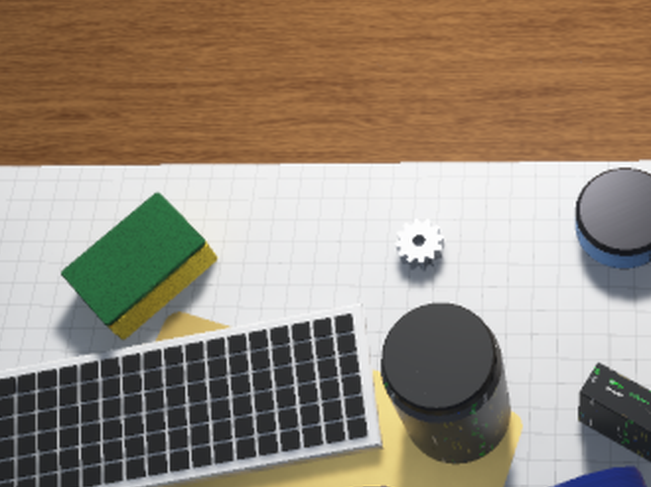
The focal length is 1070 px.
The image puts the sponge at pixel [139, 265] at a depth of 0.962 metres.
In terms of distance to the camera, between pixel [551, 0] and the keyboard at pixel [129, 420] the larger belongs to pixel [551, 0].
Pixel [117, 454] has a depth from the camera of 0.913 metres.
Taking depth into account, the keyboard at pixel [129, 420] and the sponge at pixel [139, 265] are 0.138 metres apart.
